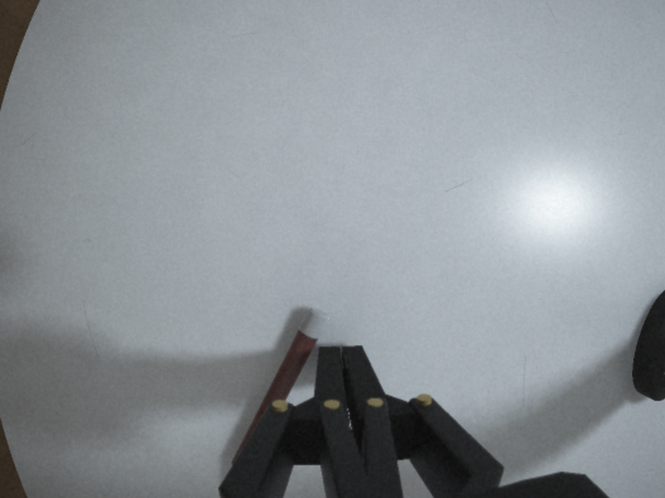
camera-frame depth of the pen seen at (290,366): 14 centimeters.
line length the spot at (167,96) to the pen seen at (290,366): 14 centimeters.
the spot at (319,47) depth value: 14 centimeters.
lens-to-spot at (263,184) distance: 15 centimeters.
